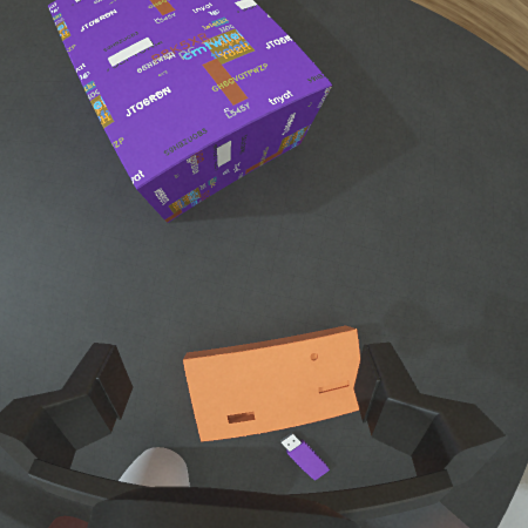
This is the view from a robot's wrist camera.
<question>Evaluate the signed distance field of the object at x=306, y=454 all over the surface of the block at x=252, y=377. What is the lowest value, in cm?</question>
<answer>1.6</answer>
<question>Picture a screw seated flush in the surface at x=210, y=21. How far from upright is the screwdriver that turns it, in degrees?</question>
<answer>0</answer>
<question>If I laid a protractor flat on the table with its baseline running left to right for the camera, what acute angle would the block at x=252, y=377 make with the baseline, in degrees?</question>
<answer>9</answer>
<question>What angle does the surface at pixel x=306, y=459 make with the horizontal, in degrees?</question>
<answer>0</answer>
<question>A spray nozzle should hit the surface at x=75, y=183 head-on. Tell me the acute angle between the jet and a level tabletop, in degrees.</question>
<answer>90</answer>
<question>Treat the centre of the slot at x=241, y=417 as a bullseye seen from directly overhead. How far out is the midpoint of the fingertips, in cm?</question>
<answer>6.6</answer>
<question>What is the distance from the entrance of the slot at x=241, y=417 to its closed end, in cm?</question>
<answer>1.1</answer>
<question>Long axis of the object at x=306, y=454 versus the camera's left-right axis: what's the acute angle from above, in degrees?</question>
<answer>53</answer>
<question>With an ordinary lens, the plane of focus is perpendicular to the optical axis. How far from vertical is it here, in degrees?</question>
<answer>82</answer>
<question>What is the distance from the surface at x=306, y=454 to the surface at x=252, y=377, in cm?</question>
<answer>9.0</answer>
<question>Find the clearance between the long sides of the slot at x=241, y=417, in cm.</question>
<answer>0.7</answer>
